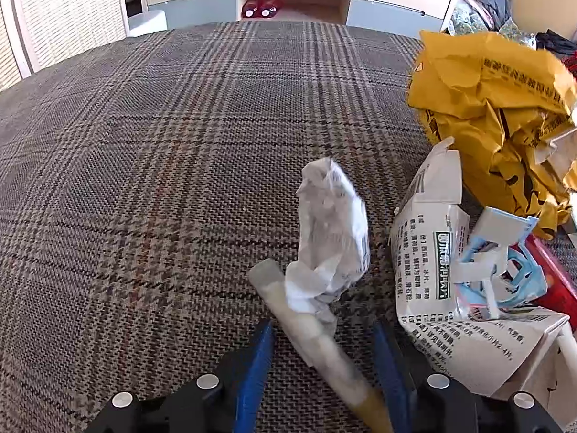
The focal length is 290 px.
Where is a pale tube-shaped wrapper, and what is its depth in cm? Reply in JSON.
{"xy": [315, 346], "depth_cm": 11.3}
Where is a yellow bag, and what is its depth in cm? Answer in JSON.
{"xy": [493, 93], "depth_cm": 10.0}
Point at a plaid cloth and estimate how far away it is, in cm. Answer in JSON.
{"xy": [114, 197], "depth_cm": 14.8}
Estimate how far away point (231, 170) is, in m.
0.17
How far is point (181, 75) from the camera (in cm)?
22.2
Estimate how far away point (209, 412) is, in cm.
6.6
